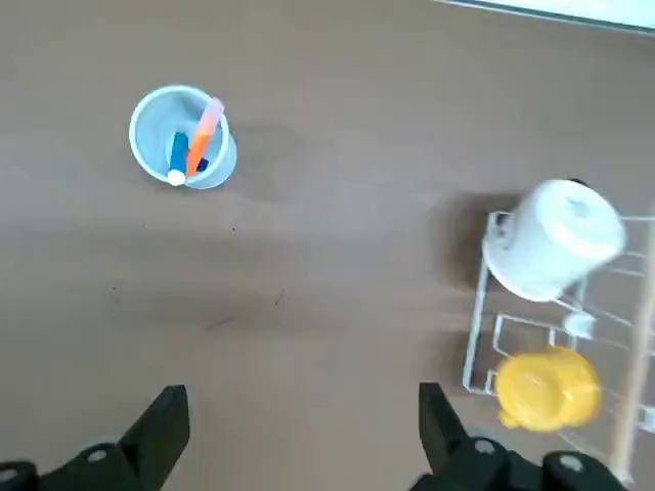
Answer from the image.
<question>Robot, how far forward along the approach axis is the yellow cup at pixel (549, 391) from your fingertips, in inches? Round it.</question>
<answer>7 inches along the approach axis.</answer>
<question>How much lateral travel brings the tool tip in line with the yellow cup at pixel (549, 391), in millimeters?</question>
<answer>Maybe 200 millimeters right.</answer>
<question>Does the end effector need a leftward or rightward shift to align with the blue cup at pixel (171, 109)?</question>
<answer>Hmm, left.</answer>
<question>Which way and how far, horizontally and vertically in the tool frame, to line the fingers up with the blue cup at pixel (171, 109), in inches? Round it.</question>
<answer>The gripper should go 6 inches left and 6 inches up.</answer>
